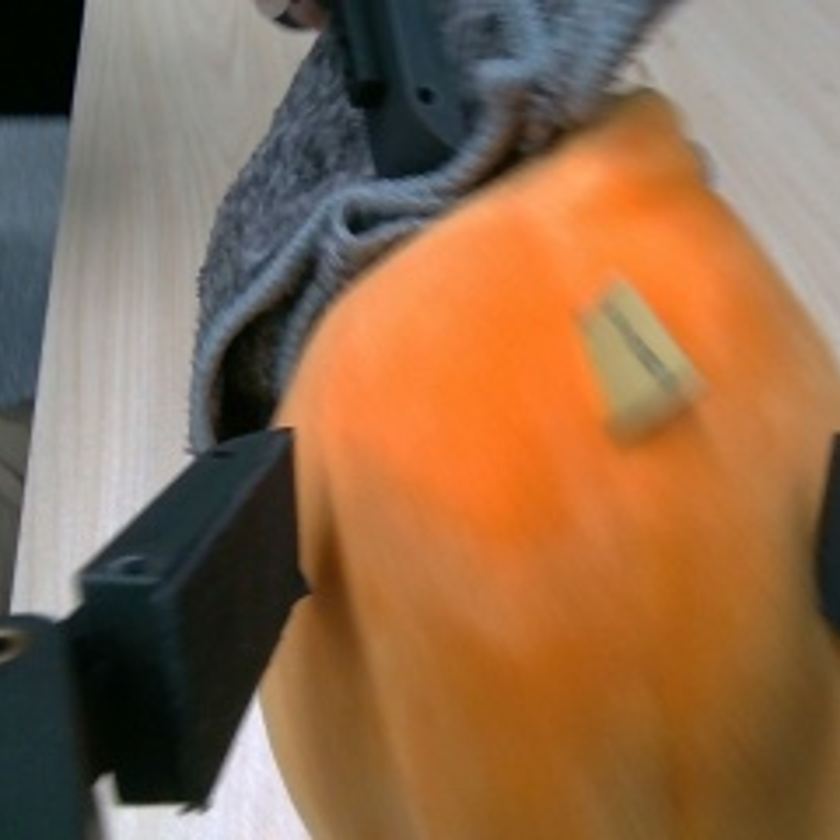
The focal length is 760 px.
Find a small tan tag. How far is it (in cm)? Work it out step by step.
Position in the image: (645, 369)
Endpoints: (588, 313), (669, 419)
Span in the image = √((669 − 588)² + (419 − 313)²) = 133 px
Real span ≈ 1.9 cm
Depth = focal length × real span / span in the image = 760 × 1.9 / 133 = 10.9 cm
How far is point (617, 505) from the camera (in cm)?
10.2
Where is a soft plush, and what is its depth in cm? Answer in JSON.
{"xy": [561, 673], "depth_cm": 9.8}
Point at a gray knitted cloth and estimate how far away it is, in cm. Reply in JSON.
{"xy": [309, 218], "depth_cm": 13.7}
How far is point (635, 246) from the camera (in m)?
0.114
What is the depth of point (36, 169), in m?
1.425
